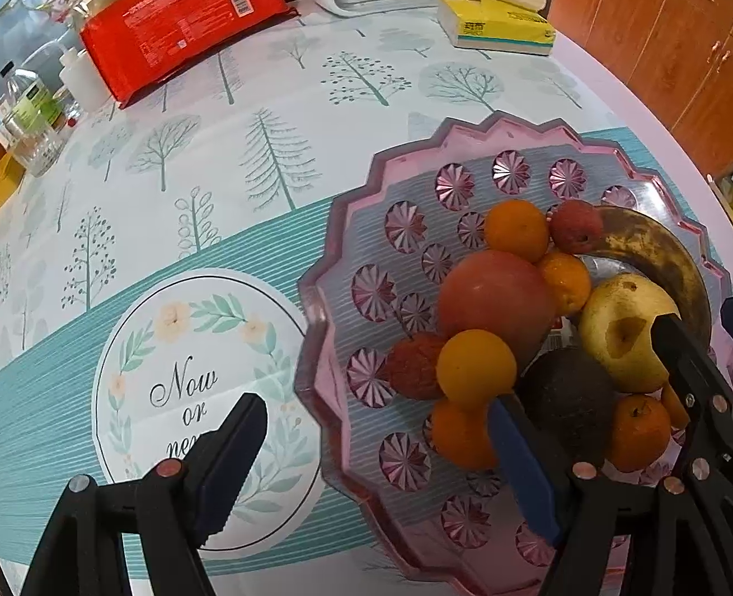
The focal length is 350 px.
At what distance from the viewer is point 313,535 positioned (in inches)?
6.52

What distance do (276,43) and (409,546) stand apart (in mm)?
521

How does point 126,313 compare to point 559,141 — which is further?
point 126,313

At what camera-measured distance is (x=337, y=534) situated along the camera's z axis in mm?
166

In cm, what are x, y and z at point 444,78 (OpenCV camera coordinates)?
(8.0, -22.9, 30.0)

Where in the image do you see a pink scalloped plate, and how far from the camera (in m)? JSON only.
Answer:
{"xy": [370, 288], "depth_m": 0.170}

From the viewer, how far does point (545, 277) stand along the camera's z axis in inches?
6.90

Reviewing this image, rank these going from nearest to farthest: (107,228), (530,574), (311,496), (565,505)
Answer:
(565,505) < (530,574) < (311,496) < (107,228)

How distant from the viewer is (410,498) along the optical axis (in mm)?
127

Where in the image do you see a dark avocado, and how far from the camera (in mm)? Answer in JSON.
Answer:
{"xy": [571, 395], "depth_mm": 135}

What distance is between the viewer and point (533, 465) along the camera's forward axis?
0.239 feet

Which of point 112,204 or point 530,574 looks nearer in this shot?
point 530,574

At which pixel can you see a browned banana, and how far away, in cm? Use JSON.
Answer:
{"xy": [655, 255], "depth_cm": 15.3}

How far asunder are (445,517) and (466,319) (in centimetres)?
9.1

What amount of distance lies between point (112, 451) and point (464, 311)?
261mm

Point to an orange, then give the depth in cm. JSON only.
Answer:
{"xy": [459, 434], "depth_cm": 13.6}

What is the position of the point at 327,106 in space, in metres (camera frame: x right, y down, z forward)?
(-0.038, -0.183, 0.291)

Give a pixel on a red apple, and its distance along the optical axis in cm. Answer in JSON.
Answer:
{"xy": [496, 302], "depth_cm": 14.7}

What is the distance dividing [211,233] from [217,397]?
125 mm

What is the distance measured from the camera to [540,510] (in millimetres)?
65

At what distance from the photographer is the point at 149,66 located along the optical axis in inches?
12.33

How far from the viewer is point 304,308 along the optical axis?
145 millimetres
